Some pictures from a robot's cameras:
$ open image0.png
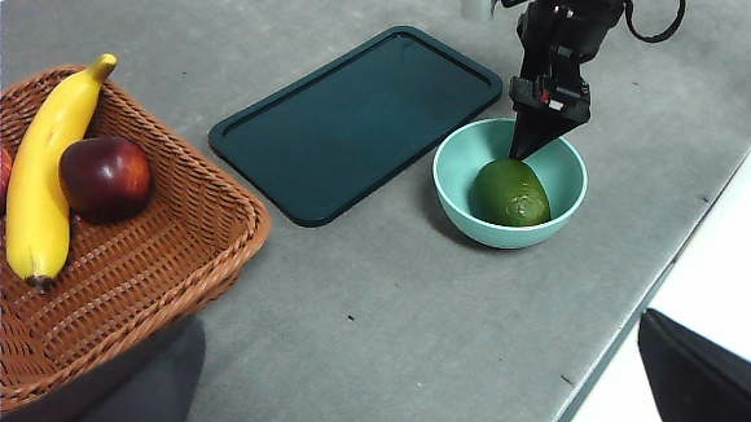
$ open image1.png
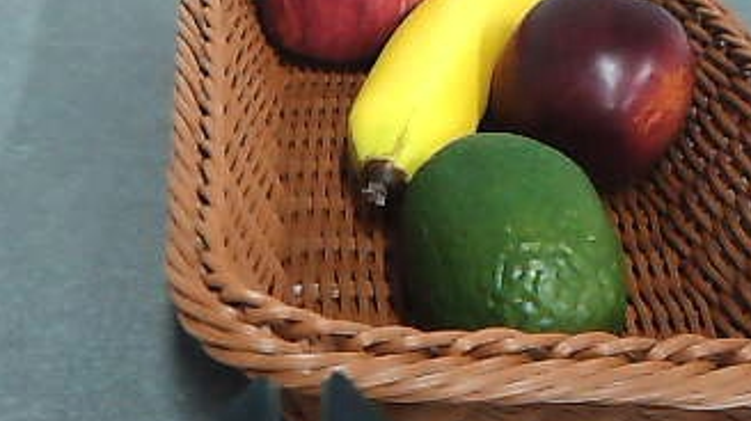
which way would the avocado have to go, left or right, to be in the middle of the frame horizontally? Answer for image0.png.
left

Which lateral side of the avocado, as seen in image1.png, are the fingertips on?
left

